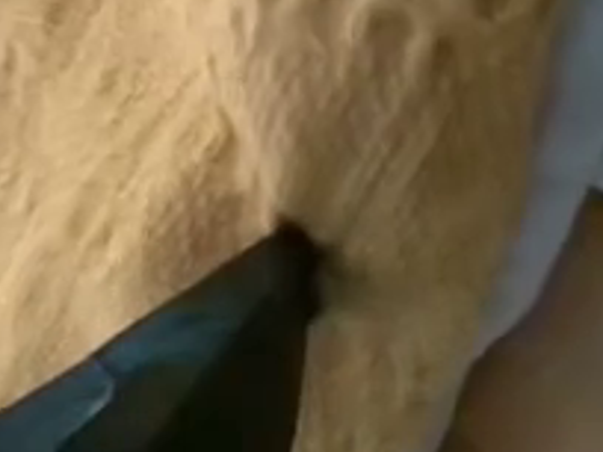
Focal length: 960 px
The real-world distance between the spot at pixel (x=273, y=400) and the spot at pixel (x=48, y=261) is approximately 44 mm.
The range from the camera to the spot at pixel (x=140, y=226) is 110 mm.
The spot at pixel (x=214, y=252) is at a depth of 106 mm.
The image puts the spot at pixel (x=48, y=261) at a depth of 121 mm.
The distance between the lens and the spot at pixel (x=66, y=110) is 122 mm.
